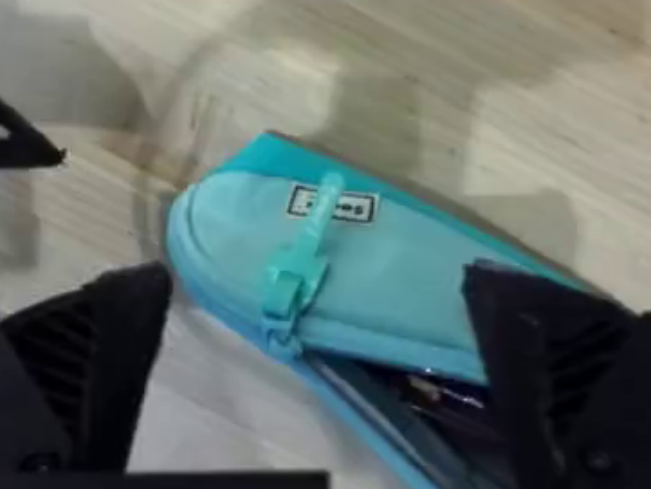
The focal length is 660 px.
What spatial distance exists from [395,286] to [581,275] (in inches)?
4.74

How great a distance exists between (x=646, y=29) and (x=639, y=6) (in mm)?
10

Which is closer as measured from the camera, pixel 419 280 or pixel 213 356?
pixel 419 280

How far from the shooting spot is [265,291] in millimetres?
210

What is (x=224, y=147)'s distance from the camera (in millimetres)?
291

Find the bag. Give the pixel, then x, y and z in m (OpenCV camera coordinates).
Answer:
(339,278), at (0.005, 0.011, 0.219)

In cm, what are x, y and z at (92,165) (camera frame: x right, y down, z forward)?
(-10.5, -3.6, 29.4)

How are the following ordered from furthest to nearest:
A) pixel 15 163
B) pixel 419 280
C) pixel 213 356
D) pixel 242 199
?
pixel 213 356, pixel 242 199, pixel 419 280, pixel 15 163

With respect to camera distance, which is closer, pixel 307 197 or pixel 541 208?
pixel 307 197

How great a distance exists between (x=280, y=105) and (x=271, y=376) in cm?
12.8

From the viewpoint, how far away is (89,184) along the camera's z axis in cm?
29.7

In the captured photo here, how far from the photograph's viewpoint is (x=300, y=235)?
0.22 meters

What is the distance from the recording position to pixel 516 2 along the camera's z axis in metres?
0.27

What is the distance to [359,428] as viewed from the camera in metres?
0.22

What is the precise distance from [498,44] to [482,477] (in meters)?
0.18

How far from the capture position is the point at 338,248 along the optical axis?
23.1cm

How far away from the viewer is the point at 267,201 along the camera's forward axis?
0.25 meters

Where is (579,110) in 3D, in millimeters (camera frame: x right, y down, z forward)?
(108, -57, 283)
